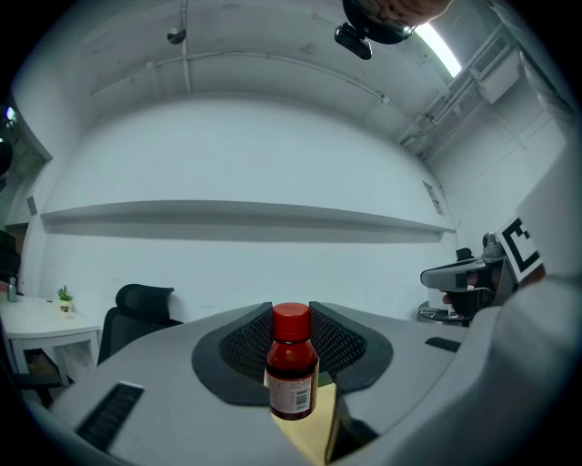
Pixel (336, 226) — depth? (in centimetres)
I'd say 94.7 cm.
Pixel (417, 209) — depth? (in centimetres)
I'd say 110.0 cm.
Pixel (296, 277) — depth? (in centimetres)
I'd say 74.8 cm.
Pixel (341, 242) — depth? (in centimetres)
I'd say 90.9 cm.
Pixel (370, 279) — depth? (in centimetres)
I'd say 86.7 cm.
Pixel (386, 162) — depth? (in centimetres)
I'd say 124.9 cm.
